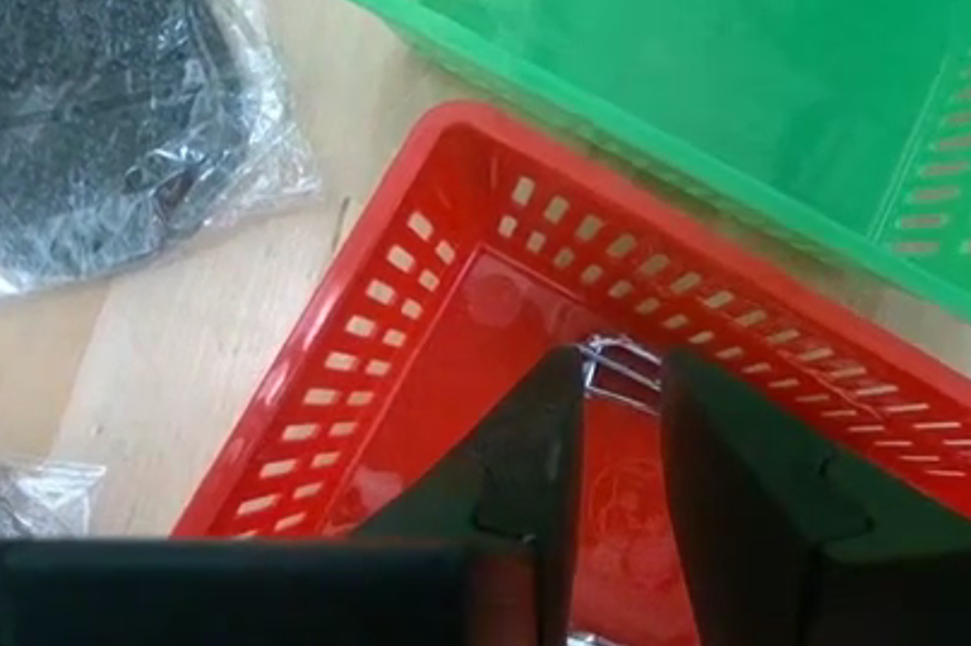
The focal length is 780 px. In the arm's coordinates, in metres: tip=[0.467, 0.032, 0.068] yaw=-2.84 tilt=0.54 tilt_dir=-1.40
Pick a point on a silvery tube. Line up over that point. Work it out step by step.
Silvery tube: pixel (618, 368)
Where the gripper would land: (580, 384)
Offset right in the picture ≈ 0.009 m
Offset up in the picture ≈ 0.003 m
Picture right, in the arm's axes = (cos(yaw), sin(yaw)) = (cos(-2.84), sin(-2.84)) = (-0.955, -0.297)
Picture up, in the arm's axes = (-sin(yaw), cos(yaw)) = (0.297, -0.955)
Move = offset right × picture right + offset up × picture up = 0.009 × (-0.955, -0.297) + 0.003 × (0.297, -0.955) = (-0.008, -0.006) m
Goal = tip + move = (0.467, 0.032) + (-0.008, -0.006) = (0.459, 0.026) m
Length of the move = √((-0.008)² + (-0.006)²) = 0.010 m
Already lined up (within 0.02 m)? 0.010 < 0.02, so yes
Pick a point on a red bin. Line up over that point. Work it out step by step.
Red bin: pixel (436, 298)
Where the gripper would land: (580, 384)
Offset right in the picture ≈ -0.033 m
Offset up in the picture ≈ 0.019 m
Picture right, in the arm's axes = (cos(yaw), sin(yaw)) = (cos(-2.84), sin(-2.84)) = (-0.955, -0.297)
Picture up, in the arm's axes = (-sin(yaw), cos(yaw)) = (0.297, -0.955)
Move = offset right × picture right + offset up × picture up = -0.033 × (-0.955, -0.297) + 0.019 × (0.297, -0.955) = (0.037, -0.008) m
Goal = tip + move = (0.467, 0.032) + (0.037, -0.008) = (0.504, 0.024) m
Length of the move = √(0.037² + (-0.008)²) = 0.038 m
Already lined up (within 0.02 m)? 0.038 ≥ 0.02, so no
